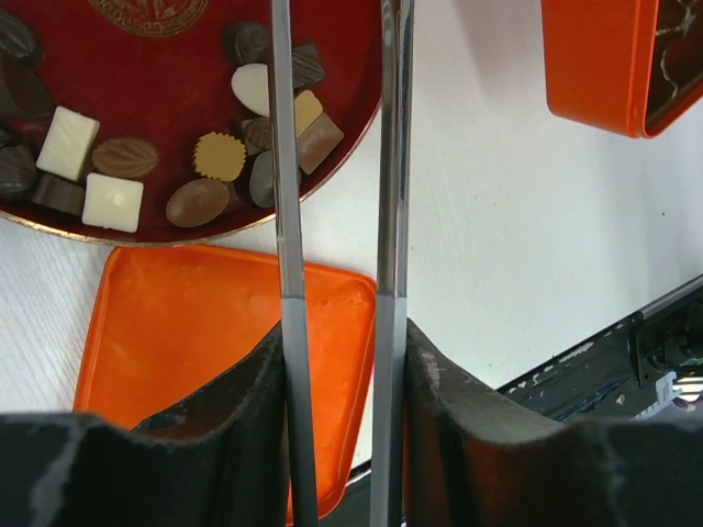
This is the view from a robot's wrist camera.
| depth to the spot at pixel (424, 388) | 9 cm. |
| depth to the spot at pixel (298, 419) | 11 cm. |
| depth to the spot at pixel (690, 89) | 26 cm. |
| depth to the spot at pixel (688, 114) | 49 cm. |
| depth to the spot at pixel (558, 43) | 27 cm. |
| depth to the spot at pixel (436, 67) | 35 cm. |
